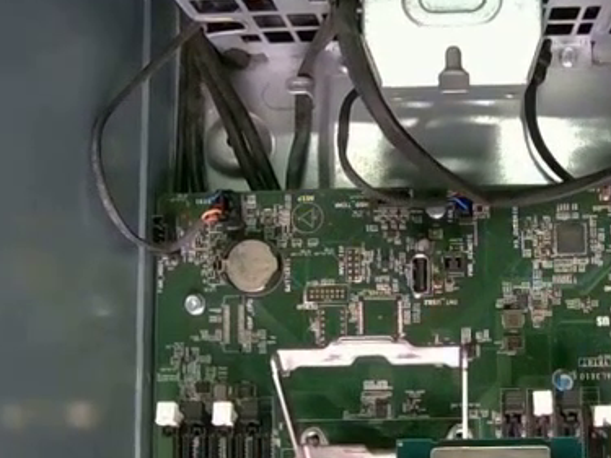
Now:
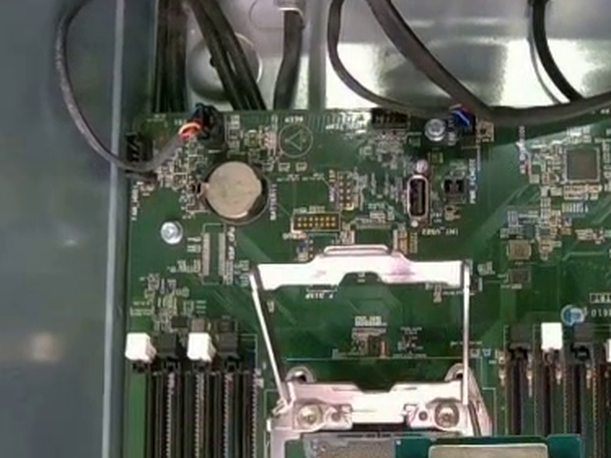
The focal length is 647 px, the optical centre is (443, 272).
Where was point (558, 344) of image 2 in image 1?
[548, 410]
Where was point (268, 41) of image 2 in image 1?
[279, 120]
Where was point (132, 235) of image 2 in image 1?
[158, 307]
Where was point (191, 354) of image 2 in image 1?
[215, 420]
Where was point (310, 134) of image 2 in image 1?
[321, 212]
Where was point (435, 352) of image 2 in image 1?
[437, 413]
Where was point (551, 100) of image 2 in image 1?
[543, 178]
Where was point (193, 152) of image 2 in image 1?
[213, 229]
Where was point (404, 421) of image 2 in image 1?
out of view
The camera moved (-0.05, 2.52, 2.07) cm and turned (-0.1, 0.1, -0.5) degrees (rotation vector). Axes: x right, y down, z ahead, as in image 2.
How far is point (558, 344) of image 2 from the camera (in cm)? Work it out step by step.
Match in image 1: (548, 410)
Lens distortion: small
Corrected for the turn = (548, 410) rotated by (0.1, -0.1, 0.5) degrees = (546, 410)
Parallax in y = 410 - 344 = 66 px
Pixels from centre = 410 - 272 = 138 px
Depth = (focal length * move down - pixels from centre * move ahead) / parallax = (647 * 2.52 - 138 * 2.07) / 66 = (1630.44 - 285.66) / 66 = 1344.78 / 66 = 20.4 cm
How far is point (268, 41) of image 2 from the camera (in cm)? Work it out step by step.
Match in image 1: (279, 120)
Lens distortion: small
Corrected for the turn = (279, 120) rotated by (0.1, -0.1, 0.5) degrees = (279, 117)
Parallax in y = 117 - 41 = 76 px
Pixels from centre = 117 - 272 = -155 px
Depth = (focal length * move down - pixels from centre * move ahead) / parallax = (647 * 2.52 - (-155) * 2.07) / 76 = (1630.44 - (-320.85)) / 76 = 1951.29 / 76 = 25.7 cm
